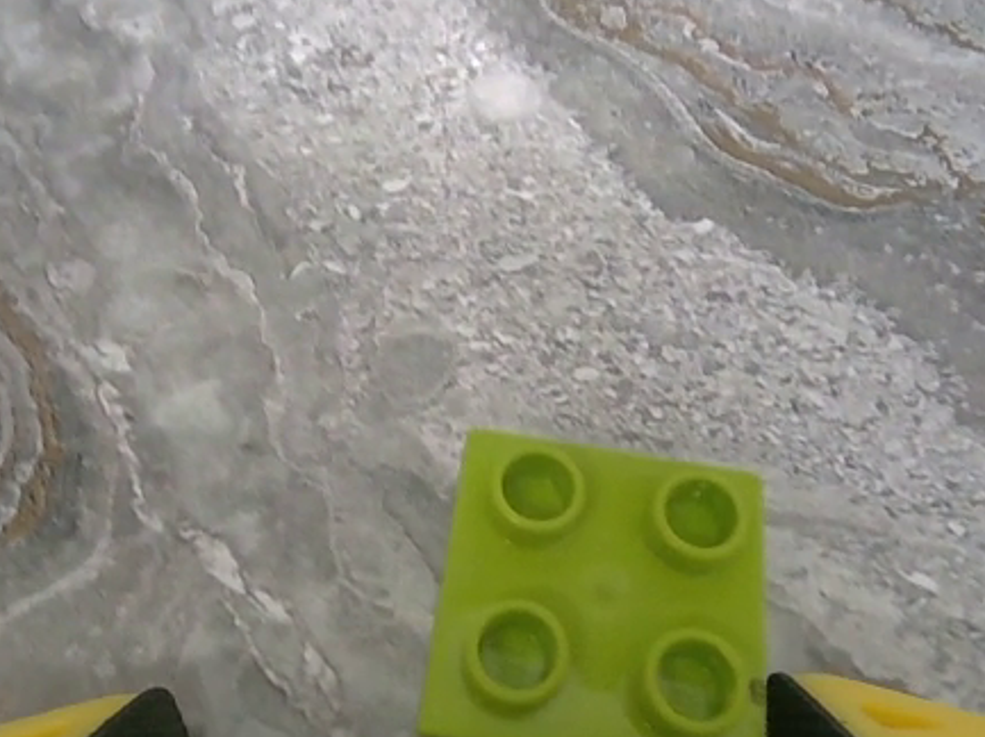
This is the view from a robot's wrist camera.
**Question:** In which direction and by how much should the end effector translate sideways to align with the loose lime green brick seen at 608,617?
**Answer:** right: 14 millimeters

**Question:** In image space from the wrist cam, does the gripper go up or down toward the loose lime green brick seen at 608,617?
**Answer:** up

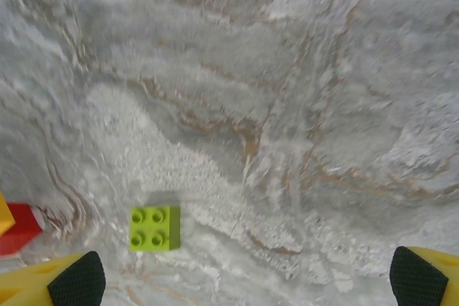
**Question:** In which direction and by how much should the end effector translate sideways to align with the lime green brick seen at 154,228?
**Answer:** left: 64 millimeters

